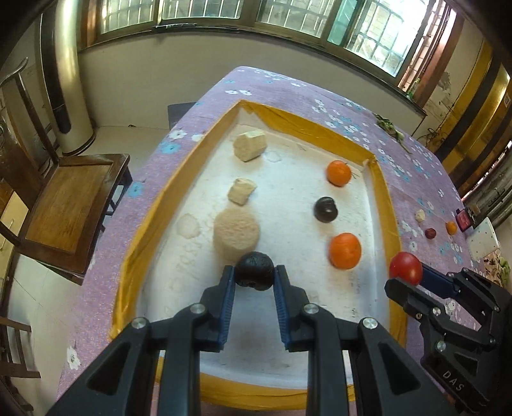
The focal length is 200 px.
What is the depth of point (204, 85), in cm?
105.8
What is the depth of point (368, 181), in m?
0.26
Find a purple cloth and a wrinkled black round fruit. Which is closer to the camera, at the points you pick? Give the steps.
Purple cloth: at (418, 182), depth ≈ 34.8 cm
Wrinkled black round fruit: at (255, 266), depth ≈ 11.5 cm
Compare the depths: 11.5 < 34.8
Closer: wrinkled black round fruit
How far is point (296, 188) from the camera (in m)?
0.23
